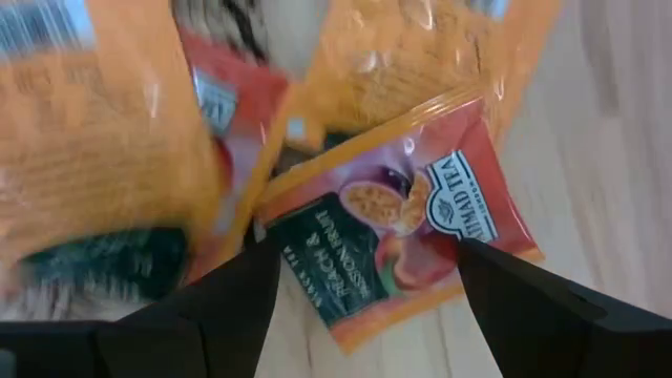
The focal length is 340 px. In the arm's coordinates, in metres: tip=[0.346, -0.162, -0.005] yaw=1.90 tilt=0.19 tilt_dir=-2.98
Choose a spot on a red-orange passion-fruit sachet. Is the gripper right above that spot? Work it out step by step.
Red-orange passion-fruit sachet: pixel (394, 236)
Spot straight below the gripper: (370, 248)
Error right in the picture: about 0.008 m
Error up in the picture: about 0.004 m
Picture right, in the arm's axes = (cos(yaw), sin(yaw)) = (cos(1.90), sin(1.90)) = (-0.323, 0.946)
Picture up, in the arm's axes = (-sin(yaw), cos(yaw)) = (-0.946, -0.323)
Move = error right * picture right + error up * picture up = 0.008 * (-0.323, 0.946) + 0.004 * (-0.946, -0.323) = (-0.006, 0.006) m
Target = tip + move = (0.346, -0.162) + (-0.006, 0.006) = (0.340, -0.156) m
Distance to move = sqrt((-0.006)^2 + 0.006^2) = 0.008 m
Lined up (within 0.02 m)? 0.008 < 0.02, so yes
